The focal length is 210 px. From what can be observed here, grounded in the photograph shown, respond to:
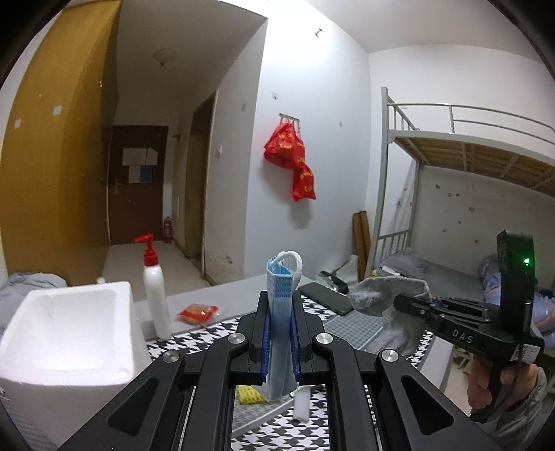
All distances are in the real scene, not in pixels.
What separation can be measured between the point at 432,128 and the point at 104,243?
438.5 cm

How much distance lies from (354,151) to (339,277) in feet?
4.38

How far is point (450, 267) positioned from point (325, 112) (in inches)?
77.20

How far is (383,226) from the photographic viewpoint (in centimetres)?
226.6

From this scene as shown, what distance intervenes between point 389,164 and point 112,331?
102.53 inches

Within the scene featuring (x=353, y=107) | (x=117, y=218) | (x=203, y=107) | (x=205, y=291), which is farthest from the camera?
(x=117, y=218)

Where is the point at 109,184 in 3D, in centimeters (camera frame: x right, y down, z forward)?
(-281.1, -94.8, 261.3)

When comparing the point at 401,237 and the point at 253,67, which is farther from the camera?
the point at 401,237

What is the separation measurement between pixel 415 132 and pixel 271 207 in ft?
3.80

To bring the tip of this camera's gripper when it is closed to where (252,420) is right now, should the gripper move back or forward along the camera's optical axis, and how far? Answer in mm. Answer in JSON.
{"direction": "forward", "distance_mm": 79}

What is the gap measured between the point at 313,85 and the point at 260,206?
1.21 metres

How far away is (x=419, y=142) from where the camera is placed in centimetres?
119.2

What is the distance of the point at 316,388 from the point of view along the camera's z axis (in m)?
0.28

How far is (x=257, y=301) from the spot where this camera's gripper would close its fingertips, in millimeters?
419

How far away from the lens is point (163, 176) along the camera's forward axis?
3214mm

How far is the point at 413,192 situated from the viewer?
6.288ft

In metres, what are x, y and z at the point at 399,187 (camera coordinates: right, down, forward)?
(1.330, -0.601, 2.054)

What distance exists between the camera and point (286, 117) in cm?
143.8

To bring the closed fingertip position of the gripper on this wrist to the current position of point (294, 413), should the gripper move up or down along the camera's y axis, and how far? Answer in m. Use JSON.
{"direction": "down", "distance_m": 0.198}

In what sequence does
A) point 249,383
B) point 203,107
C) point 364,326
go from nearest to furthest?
point 249,383, point 364,326, point 203,107

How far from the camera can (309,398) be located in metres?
0.25

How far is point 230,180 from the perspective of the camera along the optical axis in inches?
62.76

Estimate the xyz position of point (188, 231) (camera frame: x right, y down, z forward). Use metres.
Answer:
(-1.228, -0.132, 2.701)

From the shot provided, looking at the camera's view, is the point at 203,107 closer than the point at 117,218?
Yes

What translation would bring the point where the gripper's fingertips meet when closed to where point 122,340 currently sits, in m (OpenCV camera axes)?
(-0.134, 0.050, 0.001)

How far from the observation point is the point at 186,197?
8.480 ft
